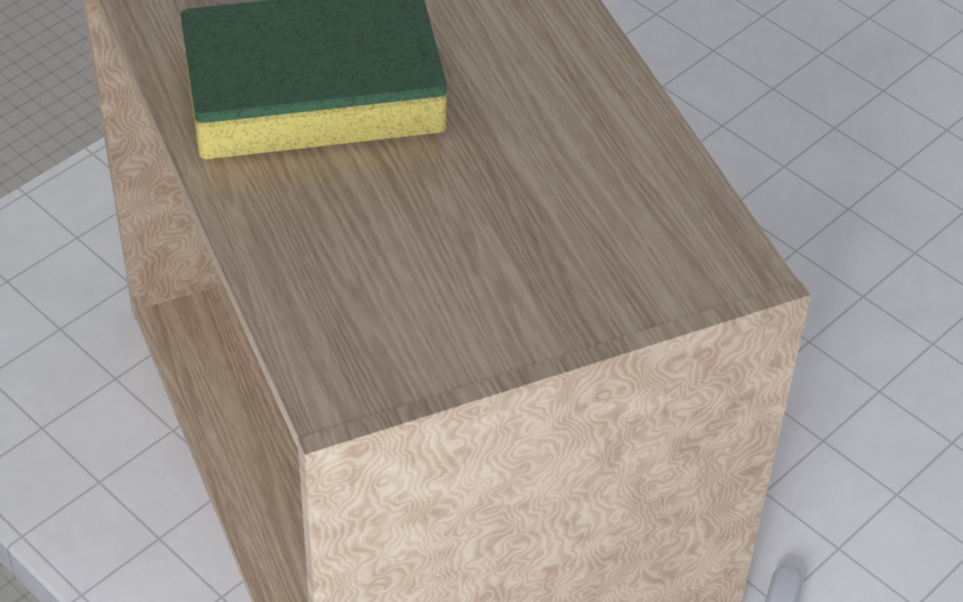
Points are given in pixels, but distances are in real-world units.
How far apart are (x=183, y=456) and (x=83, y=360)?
9.5 centimetres

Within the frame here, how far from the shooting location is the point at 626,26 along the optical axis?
1.39m

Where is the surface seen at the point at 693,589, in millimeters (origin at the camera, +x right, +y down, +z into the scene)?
(106, 145, 1003)

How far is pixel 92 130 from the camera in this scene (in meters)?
2.37

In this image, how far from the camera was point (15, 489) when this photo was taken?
43.80 inches

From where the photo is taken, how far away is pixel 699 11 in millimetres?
1399

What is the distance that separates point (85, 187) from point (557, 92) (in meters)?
0.44

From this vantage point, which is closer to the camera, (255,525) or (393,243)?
(393,243)

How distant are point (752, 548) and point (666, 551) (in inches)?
2.24

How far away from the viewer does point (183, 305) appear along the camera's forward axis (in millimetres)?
1194

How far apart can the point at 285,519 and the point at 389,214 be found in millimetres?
273

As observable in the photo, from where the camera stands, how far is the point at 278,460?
112.0 centimetres

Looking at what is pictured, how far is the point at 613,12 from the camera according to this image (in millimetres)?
1396

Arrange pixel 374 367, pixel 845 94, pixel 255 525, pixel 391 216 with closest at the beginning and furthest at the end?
pixel 374 367, pixel 391 216, pixel 255 525, pixel 845 94

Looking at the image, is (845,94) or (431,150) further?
(845,94)

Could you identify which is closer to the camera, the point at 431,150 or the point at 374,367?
the point at 374,367

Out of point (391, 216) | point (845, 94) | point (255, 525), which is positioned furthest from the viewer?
point (845, 94)

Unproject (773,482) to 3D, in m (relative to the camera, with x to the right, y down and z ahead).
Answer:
(0.165, 0.103, 1.129)

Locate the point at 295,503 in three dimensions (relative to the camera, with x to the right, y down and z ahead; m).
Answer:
(-0.103, 0.112, 1.101)

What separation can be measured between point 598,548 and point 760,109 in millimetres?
484

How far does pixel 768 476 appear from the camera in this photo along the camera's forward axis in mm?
952

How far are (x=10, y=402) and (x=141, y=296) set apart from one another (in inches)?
3.86

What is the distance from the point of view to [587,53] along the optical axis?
95.5 centimetres
